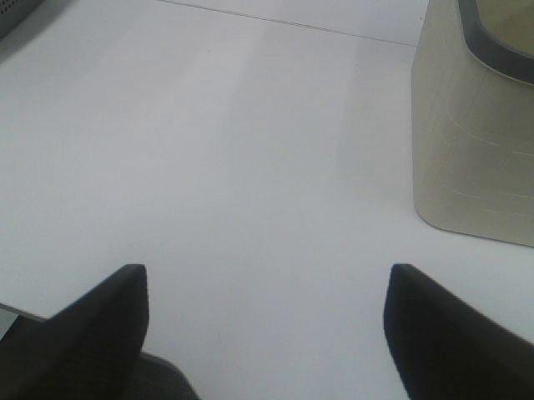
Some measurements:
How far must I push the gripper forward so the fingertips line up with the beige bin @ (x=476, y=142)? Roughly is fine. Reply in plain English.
The remaining forward travel before the fingers are even with the beige bin @ (x=476, y=142) is 22 cm.
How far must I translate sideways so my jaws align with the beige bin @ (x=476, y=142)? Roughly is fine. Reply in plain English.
Relative to the jaws, the side-to-side position of the beige bin @ (x=476, y=142) is 17 cm to the right.
